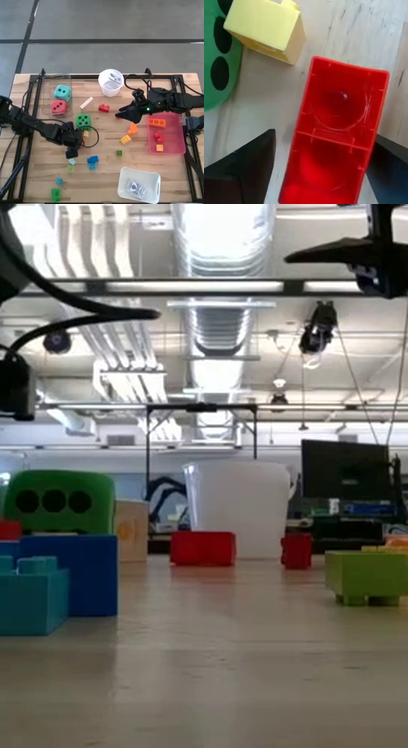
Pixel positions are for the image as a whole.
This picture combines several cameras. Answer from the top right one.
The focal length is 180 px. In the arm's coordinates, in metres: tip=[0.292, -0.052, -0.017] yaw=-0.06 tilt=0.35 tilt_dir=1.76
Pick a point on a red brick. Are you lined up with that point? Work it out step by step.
Red brick: pixel (338, 136)
Going straight down, the gripper lands at: (319, 135)
Offset right in the picture ~ 0.009 m
Offset up in the picture ~ 0.005 m
Picture right, in the arm's axes = (cos(yaw), sin(yaw)) = (cos(-0.06), sin(-0.06)) = (0.998, -0.060)
Picture up, in the arm's axes = (-sin(yaw), cos(yaw)) = (0.060, 0.998)
Move = offset right * picture right + offset up * picture up = 0.009 * (0.998, -0.060) + 0.005 * (0.060, 0.998) = (0.009, 0.004) m
Goal = tip + move = (0.292, -0.052) + (0.009, 0.004) = (0.301, -0.048) m
Distance to move = sqrt(0.009**2 + 0.004**2) = 0.010 m
Lined up (within 0.02 m)? 0.010 < 0.02, so yes
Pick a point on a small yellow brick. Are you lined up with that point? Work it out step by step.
Small yellow brick: pixel (268, 27)
Going straight down, the gripper lands at: (319, 135)
Offset right in the picture ~ -0.022 m
Offset up in the picture ~ 0.053 m
Picture right, in the arm's axes = (cos(yaw), sin(yaw)) = (cos(-0.06), sin(-0.06)) = (0.998, -0.060)
Picture up, in the arm's axes = (-sin(yaw), cos(yaw)) = (0.060, 0.998)
Move = offset right * picture right + offset up * picture up = -0.022 * (0.998, -0.060) + 0.053 * (0.060, 0.998) = (-0.019, 0.054) m
Goal = tip + move = (0.292, -0.052) + (-0.019, 0.054) = (0.273, 0.002) m
Distance to move = sqrt((-0.019)**2 + 0.054**2) = 0.057 m
Lined up (within 0.02 m)? 0.057 >= 0.02, so no
